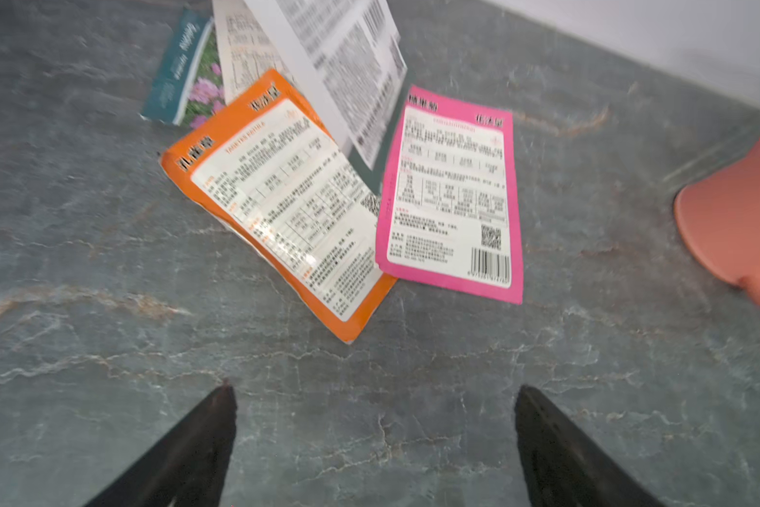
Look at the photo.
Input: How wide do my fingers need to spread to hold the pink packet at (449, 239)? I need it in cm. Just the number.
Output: 11.3
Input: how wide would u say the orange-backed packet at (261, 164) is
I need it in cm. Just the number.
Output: 9.2
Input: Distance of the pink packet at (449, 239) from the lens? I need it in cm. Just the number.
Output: 24.6
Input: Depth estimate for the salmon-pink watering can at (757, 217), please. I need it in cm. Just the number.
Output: 24.7
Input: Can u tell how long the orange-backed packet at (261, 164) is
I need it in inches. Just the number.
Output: 6.8
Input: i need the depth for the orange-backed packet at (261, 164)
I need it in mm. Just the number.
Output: 233
